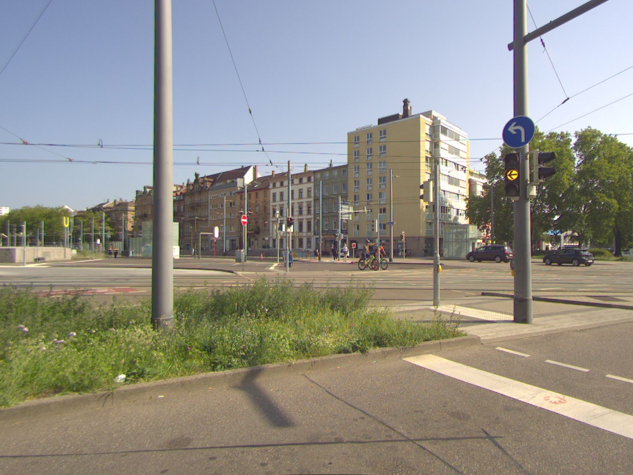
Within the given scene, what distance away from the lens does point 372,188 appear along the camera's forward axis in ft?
232

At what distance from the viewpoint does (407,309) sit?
878cm

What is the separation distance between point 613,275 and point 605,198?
4562 cm

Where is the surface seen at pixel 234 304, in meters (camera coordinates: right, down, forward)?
(-1.53, 1.20, 7.38)

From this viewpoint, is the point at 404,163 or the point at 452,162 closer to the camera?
the point at 404,163

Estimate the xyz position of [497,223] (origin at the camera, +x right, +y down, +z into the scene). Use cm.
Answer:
(2834, -213, 5997)

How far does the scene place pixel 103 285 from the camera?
13.7m

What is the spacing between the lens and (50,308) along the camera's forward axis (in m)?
5.76

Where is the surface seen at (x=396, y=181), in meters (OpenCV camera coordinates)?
(13.98, -9.40, 67.25)

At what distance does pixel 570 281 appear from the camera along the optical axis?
15022 mm

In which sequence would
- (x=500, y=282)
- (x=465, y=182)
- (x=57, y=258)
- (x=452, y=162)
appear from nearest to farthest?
1. (x=500, y=282)
2. (x=57, y=258)
3. (x=452, y=162)
4. (x=465, y=182)

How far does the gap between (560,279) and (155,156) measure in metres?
16.4

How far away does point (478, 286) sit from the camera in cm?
1323

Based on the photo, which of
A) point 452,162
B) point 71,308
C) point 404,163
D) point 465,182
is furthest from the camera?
point 465,182

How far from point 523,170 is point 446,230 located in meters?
43.5

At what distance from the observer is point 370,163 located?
71.2 metres

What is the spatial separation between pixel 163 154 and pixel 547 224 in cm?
7593

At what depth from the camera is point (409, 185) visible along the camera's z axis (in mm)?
65482

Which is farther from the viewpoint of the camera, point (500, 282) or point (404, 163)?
point (404, 163)

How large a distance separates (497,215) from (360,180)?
25.0 metres

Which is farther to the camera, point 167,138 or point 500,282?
point 500,282

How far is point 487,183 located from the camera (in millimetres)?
62859

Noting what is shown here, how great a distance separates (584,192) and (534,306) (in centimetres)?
6681
